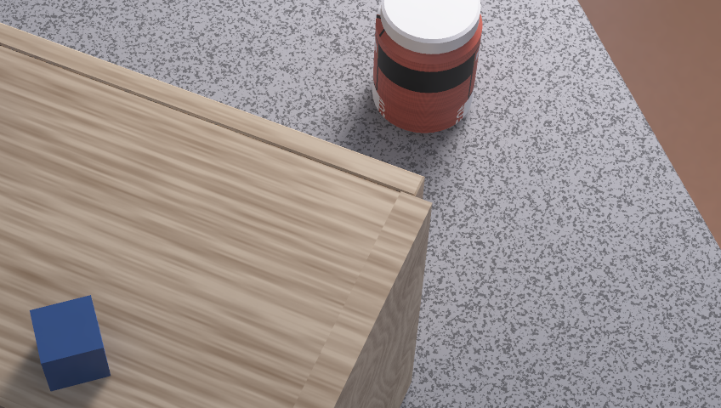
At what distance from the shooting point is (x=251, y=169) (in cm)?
77.9

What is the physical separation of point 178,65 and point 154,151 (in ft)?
1.00

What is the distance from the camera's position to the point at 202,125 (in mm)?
794

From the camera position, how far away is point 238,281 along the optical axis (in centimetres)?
74.2

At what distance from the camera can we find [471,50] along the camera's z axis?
988 mm

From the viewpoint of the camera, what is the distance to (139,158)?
781 millimetres

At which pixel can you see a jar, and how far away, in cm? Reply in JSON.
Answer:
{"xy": [426, 61], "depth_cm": 97.9}

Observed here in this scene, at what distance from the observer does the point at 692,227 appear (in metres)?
1.01

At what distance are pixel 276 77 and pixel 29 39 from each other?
0.28 m

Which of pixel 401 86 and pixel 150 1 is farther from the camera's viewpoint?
pixel 150 1

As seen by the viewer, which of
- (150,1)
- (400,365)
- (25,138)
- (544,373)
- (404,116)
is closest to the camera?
(25,138)

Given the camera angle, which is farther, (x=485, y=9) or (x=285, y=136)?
(x=485, y=9)

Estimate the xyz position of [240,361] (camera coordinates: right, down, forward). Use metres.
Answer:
(-0.058, 0.076, 0.718)

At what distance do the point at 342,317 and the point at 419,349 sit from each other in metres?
0.23

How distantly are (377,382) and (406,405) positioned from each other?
0.430 feet

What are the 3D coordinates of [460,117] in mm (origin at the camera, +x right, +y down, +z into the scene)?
(71, -61, 1048)

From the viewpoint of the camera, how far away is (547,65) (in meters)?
1.09

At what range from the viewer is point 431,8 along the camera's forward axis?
0.98m
